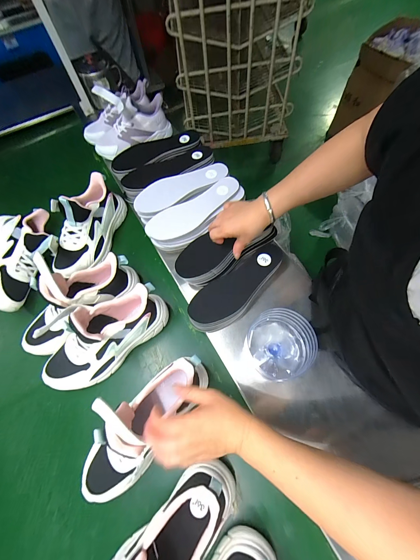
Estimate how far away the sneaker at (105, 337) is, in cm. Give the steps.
Edges: (47, 386), (153, 293)
Real size across the view ≈ 25.5 cm
Size in pixels = √((153 - 47)² + (386 - 293)²) = 141 px
Focal length ≈ 240 px
Distance from the camera = focal length · real size / size in pixels = 240 · 25.5 / 141 = 43.4 cm
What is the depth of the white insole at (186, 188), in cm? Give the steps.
Edges: (134, 209), (223, 163)
Real size across the view ≈ 23.3 cm
Size in pixels = √((223 - 134)² + (209 - 163)²) = 100 px
Distance from the camera = focal length · real size / size in pixels = 240 · 23.3 / 100 = 55.9 cm
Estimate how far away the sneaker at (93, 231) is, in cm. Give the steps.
Edges: (91, 172), (91, 267)
Real size across the view ≈ 21.3 cm
Size in pixels = 267 - 172 = 95 px
Distance from the camera = focal length · real size / size in pixels = 240 · 21.3 / 95 = 53.8 cm
